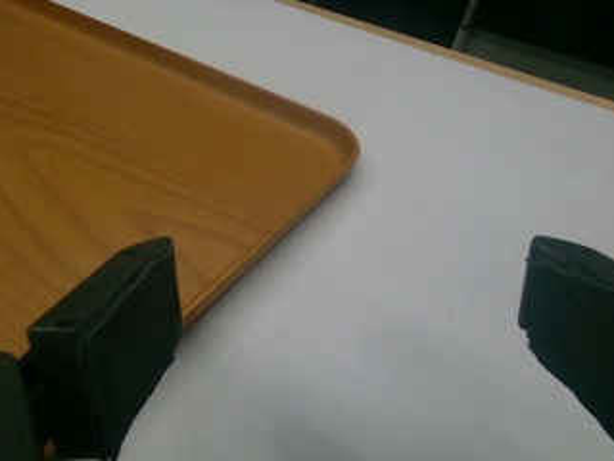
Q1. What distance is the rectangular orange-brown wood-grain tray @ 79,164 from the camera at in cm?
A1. 21.1 centimeters or so.

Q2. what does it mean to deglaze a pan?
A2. loosening the browned bits with liquid

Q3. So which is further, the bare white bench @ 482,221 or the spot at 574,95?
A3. The more distant is the spot at 574,95.

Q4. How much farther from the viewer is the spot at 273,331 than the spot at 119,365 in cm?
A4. By about 9.2 centimeters.

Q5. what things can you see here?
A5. a brown wood-grain tray, a white tabletop and the two dark fingers of a gripper.

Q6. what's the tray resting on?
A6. the tray is on a white tabletop.

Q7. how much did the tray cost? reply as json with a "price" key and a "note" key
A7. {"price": null, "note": "can't tell the price from a photo"}

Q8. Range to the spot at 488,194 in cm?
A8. It's roughly 25.0 centimeters from the lens.

